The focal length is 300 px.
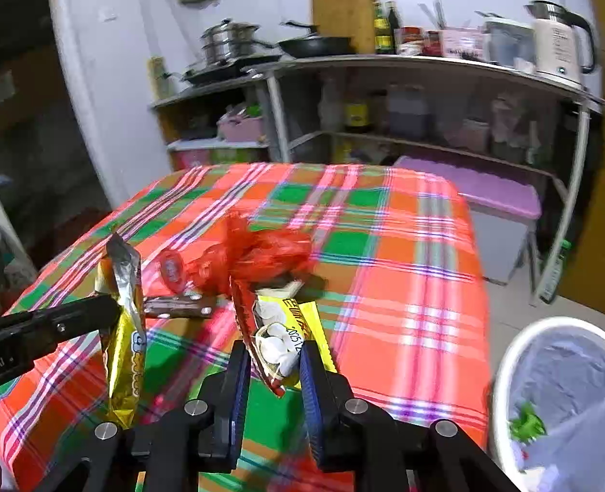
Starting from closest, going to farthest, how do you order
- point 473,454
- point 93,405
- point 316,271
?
point 473,454 < point 93,405 < point 316,271

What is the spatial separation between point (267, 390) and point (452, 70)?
36.10 inches

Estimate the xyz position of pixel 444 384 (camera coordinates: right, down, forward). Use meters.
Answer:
(0.099, 0.090, 0.169)

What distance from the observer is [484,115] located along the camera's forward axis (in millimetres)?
948

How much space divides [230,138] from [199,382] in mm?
1138

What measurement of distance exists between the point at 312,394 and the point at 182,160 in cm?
158.5

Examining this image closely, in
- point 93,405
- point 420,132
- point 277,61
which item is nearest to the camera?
point 93,405

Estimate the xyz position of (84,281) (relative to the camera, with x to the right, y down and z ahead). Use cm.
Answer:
(-29.1, 4.1, 31.8)

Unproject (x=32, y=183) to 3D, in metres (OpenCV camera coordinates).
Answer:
(-2.171, -0.602, 1.639)

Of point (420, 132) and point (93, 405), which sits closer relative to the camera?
point (93, 405)

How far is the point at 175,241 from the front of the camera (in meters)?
0.36

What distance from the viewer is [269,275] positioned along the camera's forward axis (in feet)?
0.75

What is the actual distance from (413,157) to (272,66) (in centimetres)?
62.0

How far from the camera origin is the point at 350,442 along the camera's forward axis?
0.211ft

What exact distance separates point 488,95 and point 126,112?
1614mm

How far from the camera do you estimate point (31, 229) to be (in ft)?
5.59

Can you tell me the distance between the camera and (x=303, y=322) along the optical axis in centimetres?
12.9

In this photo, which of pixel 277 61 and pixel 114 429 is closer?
pixel 114 429

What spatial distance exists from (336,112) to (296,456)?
4.105 feet

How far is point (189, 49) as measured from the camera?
1.33 m

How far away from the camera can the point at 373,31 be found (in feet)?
3.09

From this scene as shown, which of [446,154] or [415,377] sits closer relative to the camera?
[415,377]

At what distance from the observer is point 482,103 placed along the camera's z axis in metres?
0.95
